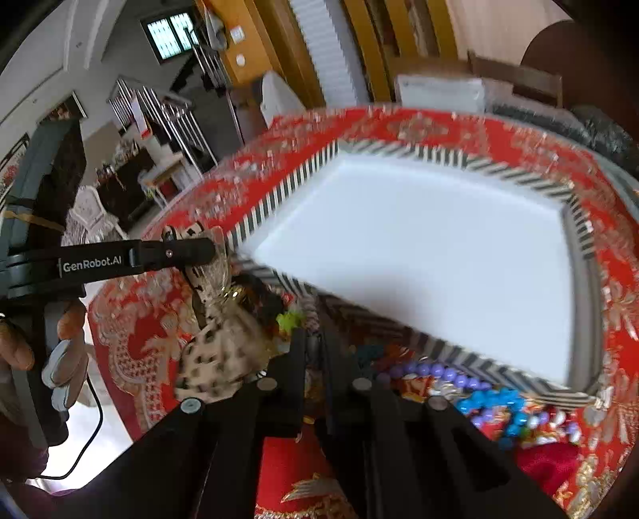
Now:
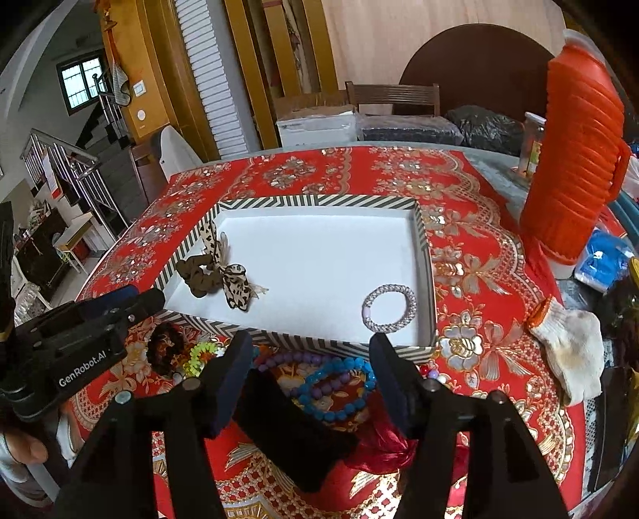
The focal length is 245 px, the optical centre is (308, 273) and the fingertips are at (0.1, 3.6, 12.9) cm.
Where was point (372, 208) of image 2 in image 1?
[527, 189]
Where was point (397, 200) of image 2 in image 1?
[553, 187]
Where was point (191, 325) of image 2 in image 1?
[284, 287]
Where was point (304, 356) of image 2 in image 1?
[444, 371]
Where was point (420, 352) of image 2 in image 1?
[571, 395]
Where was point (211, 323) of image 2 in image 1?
[307, 289]
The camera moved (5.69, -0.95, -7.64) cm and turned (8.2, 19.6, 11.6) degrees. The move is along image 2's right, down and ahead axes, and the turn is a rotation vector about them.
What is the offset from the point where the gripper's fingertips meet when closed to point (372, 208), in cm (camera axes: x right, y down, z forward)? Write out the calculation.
Match in image 1: (527, 189)
Lens distortion: too large to triangulate
Depth ~ 34.3 cm
Right of the camera ~ 9.4 cm
Down from the camera ~ -9.4 cm
From the fingertips = (right, down, depth) - fingertips = (9.4, -9.4, 34.3) - (0.1, 3.6, 12.9) = (9.3, -13.0, 21.4) cm
Between the fingers? no
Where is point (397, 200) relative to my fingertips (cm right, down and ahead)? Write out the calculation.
Match in image 1: (553, 187)
Lens distortion: too large to triangulate
Depth ~ 32.2 cm
Right of the camera ~ 12.6 cm
Down from the camera ~ -10.3 cm
From the fingertips = (right, down, depth) - fingertips = (12.6, -10.3, 32.2) - (0.1, 3.6, 12.9) = (12.5, -13.9, 19.3) cm
Between the fingers? no
